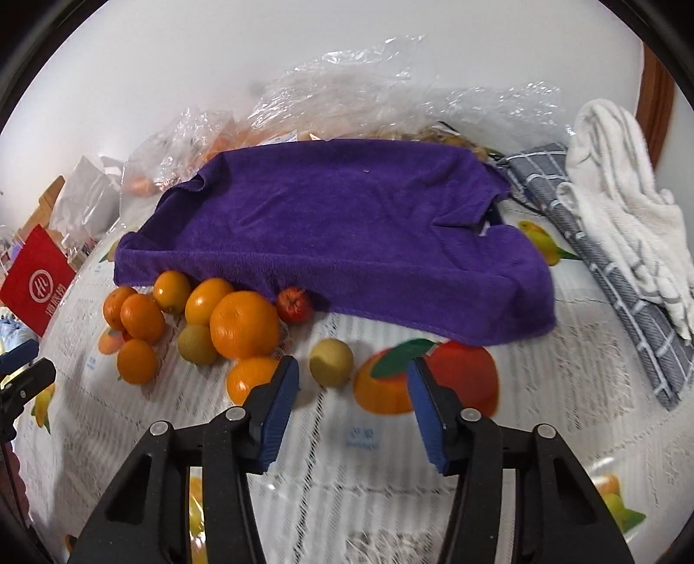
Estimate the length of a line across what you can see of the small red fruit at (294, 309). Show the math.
Physical size ~ 2.2 cm
Opposite edges: (288, 288), (299, 323)
Apparent size = sqrt((299 - 288)**2 + (323 - 288)**2) = 37 px
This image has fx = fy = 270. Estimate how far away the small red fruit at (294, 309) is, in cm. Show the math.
Depth = focal length * physical size / apparent size = 270 * 2.2 / 37 = 16.1 cm
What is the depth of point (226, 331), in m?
0.133
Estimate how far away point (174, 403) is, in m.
0.136
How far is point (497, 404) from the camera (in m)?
0.123
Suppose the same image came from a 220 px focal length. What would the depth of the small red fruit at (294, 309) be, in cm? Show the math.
Depth = focal length * physical size / apparent size = 220 * 2.2 / 37 = 13.1 cm
